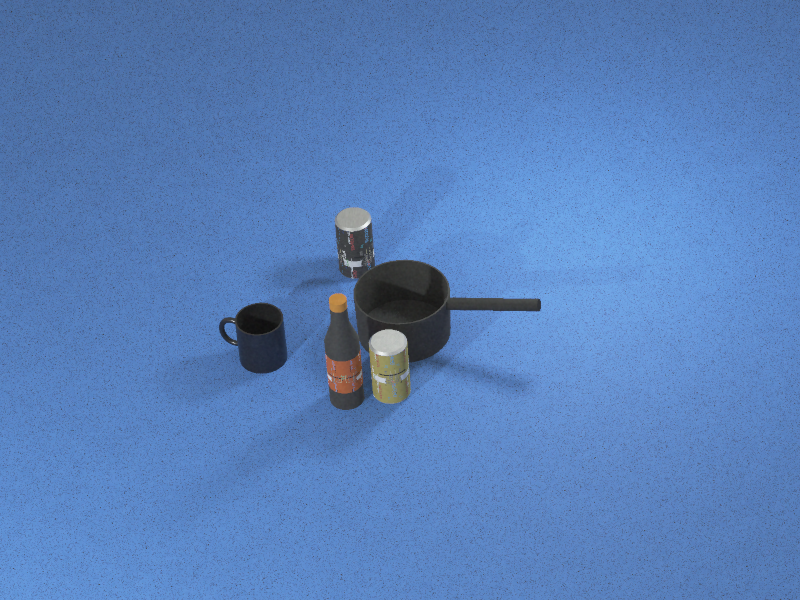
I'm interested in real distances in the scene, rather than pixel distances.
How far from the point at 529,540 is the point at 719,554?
0.310 meters

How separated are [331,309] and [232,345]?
1.086 ft

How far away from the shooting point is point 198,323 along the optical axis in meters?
5.063

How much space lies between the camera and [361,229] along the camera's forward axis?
5048mm

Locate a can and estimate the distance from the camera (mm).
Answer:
[389, 366], 4816 mm

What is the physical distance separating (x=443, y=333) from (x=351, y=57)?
0.874m

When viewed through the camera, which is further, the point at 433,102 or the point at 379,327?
the point at 433,102

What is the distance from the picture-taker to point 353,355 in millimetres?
4799

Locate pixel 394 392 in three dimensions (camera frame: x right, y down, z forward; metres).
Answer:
(-0.009, 0.159, 4.858)

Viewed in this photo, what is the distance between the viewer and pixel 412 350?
4.936 metres

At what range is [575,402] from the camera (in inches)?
191.26

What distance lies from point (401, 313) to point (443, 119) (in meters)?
0.563

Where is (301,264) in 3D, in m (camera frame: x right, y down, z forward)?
(-0.180, -0.065, 5.167)

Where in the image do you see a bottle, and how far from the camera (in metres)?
(343, 357), 4.793 metres

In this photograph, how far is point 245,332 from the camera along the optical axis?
490.3cm

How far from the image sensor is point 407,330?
16.081 feet

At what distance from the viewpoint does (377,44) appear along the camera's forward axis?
5651mm

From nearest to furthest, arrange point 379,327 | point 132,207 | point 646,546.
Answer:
point 646,546 < point 379,327 < point 132,207

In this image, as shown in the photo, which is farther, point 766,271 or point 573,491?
point 766,271
